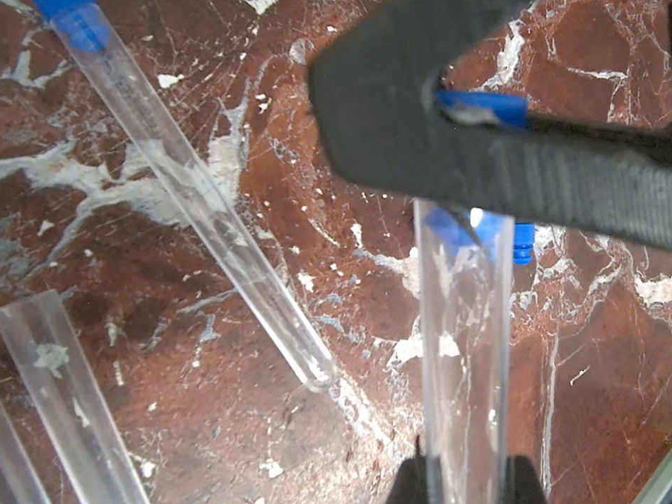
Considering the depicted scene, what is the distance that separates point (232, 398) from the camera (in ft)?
0.652

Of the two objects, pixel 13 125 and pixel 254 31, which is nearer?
pixel 13 125

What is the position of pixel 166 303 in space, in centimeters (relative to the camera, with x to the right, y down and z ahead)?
(-5.6, 1.6, 19.4)

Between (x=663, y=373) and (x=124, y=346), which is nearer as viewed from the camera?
(x=124, y=346)

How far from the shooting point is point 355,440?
0.212 metres

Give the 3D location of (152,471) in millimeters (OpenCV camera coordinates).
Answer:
(-57, 68, 190)

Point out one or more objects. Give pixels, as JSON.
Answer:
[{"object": "tube", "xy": [466, 341]}]

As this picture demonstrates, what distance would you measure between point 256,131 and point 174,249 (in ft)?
0.169

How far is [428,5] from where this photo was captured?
1.92 inches

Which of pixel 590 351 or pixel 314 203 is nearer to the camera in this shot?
pixel 314 203

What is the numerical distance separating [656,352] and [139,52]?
0.319 metres

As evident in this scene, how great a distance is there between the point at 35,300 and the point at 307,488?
112 mm

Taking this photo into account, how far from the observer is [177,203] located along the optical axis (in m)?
0.195

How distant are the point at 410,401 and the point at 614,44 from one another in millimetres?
254

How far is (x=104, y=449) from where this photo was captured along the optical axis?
187 mm

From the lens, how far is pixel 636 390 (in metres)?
0.268

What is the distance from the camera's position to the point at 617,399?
26.3 centimetres

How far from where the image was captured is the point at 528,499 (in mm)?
77
